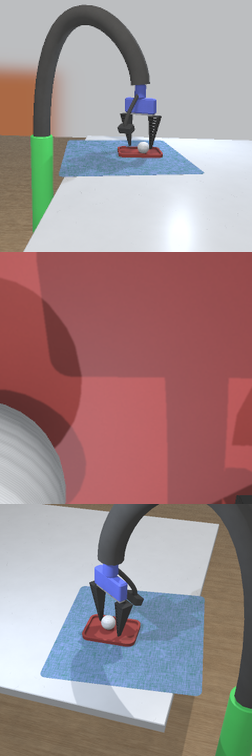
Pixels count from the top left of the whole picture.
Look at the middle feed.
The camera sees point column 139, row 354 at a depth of 9 cm.
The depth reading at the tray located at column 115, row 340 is 9 cm.
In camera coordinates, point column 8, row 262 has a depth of 8 cm.
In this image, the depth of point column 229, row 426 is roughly 10 cm.
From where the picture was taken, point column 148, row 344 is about 9 cm away.
